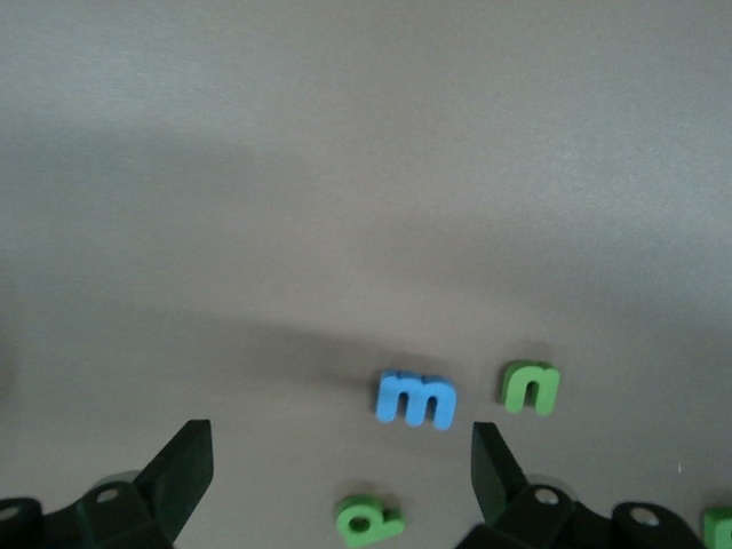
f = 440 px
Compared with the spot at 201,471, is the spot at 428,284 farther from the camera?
Yes
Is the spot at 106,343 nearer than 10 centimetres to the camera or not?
No
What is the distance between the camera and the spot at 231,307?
The z-distance from the camera to the spot at 231,307 is 20.8 centimetres.
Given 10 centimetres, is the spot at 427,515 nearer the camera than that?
No
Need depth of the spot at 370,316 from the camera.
Measured from the camera, the spot at 370,316 is 20.8 centimetres away.
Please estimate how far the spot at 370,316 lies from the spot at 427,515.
The spot at 370,316 and the spot at 427,515 are 11.4 centimetres apart.
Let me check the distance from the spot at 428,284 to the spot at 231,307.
Going straight from the spot at 428,284 to the spot at 231,307 covers 9.2 centimetres.
